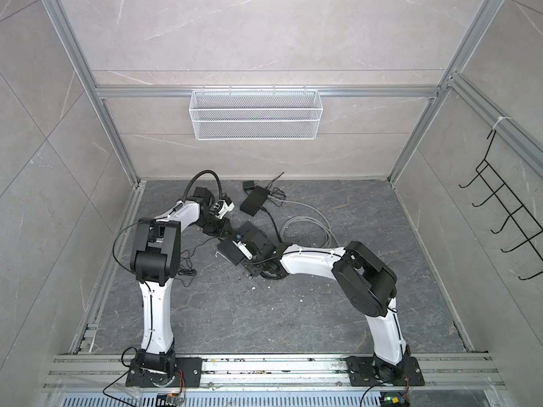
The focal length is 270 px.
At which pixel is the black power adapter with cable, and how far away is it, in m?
(248, 185), 1.218 m
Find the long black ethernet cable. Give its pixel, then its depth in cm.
(261, 207), 111.6 cm
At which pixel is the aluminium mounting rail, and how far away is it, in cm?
(80, 371), 75.9 cm
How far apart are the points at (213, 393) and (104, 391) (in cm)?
26.9
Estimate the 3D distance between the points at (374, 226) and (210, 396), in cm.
81.4
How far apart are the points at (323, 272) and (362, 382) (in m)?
0.382
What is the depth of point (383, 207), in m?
1.139
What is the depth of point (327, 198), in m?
1.168
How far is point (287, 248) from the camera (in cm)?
70.9
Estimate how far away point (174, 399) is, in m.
0.705
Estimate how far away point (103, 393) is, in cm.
64.2
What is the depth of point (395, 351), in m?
0.614
